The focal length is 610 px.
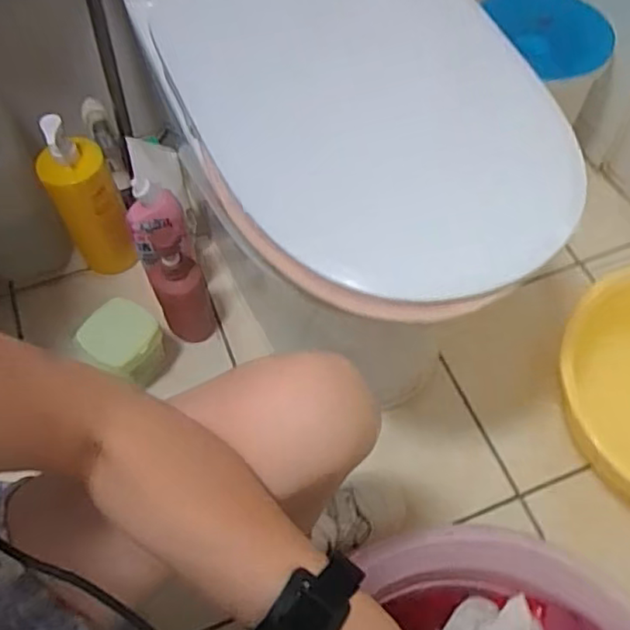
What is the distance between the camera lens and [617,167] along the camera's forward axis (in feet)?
3.66

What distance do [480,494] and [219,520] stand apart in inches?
24.06

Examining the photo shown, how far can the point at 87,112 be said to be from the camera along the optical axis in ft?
3.26

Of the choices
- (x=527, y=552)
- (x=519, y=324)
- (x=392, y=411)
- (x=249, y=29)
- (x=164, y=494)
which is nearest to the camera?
(x=164, y=494)

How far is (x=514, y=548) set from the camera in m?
0.65

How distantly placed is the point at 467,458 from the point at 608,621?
0.29 m

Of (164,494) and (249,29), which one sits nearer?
(164,494)

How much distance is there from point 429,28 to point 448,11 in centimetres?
2.7

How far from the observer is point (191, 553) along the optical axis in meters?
0.33

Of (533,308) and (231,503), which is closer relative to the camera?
(231,503)

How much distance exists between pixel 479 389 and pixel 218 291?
45.2 cm

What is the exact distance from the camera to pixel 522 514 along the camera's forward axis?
33.04 inches

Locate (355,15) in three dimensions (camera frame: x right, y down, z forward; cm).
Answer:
(4.9, -36.2, 74.3)

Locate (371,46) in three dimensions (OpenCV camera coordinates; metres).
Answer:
(0.069, -0.330, 0.754)

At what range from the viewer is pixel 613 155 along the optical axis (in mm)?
1114

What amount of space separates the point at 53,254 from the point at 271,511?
0.79 meters

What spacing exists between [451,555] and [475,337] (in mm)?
446

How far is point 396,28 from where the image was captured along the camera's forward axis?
2.418 feet

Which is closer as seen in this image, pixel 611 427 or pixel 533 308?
pixel 611 427

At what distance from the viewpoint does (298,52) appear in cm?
78.4

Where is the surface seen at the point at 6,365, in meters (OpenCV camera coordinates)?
(-0.148, 0.024, 0.295)

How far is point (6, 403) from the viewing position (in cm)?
29.0

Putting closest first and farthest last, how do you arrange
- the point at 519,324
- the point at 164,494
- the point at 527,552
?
1. the point at 164,494
2. the point at 527,552
3. the point at 519,324
